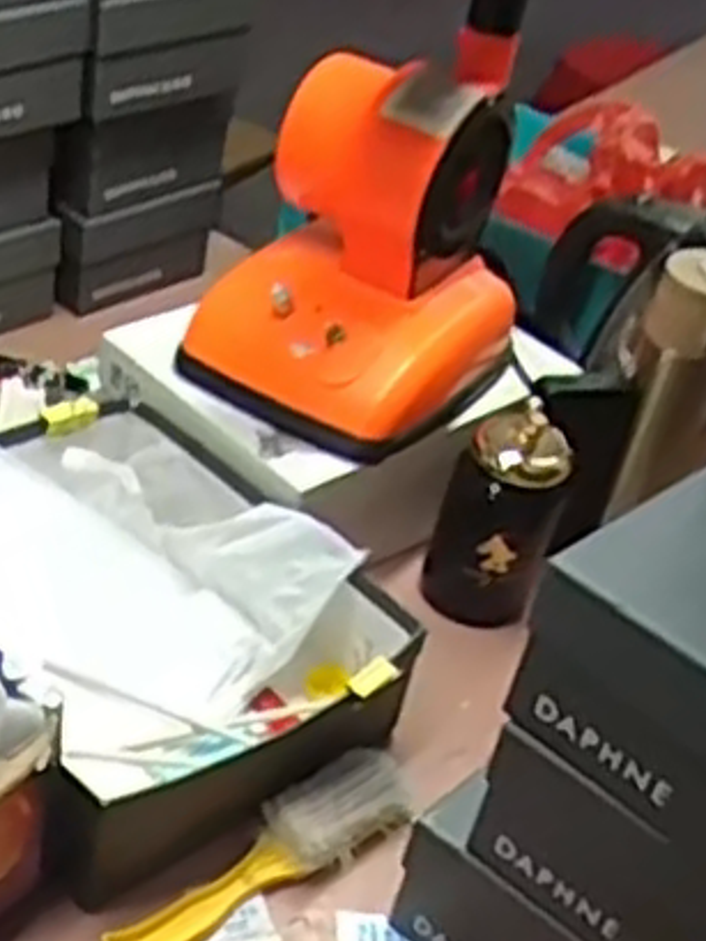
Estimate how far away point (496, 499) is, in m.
0.925
